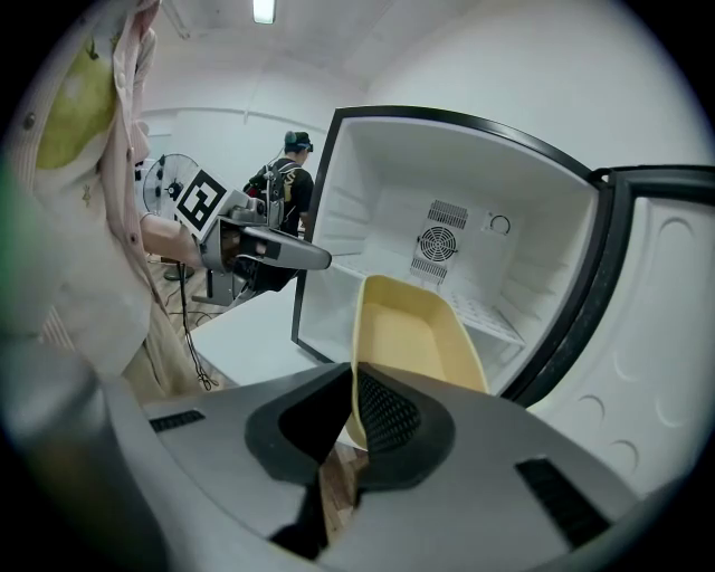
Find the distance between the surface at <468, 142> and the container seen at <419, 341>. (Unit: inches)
10.2 inches
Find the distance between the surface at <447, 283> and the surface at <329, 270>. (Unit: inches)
11.2 inches
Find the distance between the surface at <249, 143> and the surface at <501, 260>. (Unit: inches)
111.0 inches
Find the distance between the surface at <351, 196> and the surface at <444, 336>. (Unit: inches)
11.1 inches
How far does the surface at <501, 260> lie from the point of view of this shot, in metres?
0.312 metres
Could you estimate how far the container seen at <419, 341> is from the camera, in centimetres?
17.4 centimetres
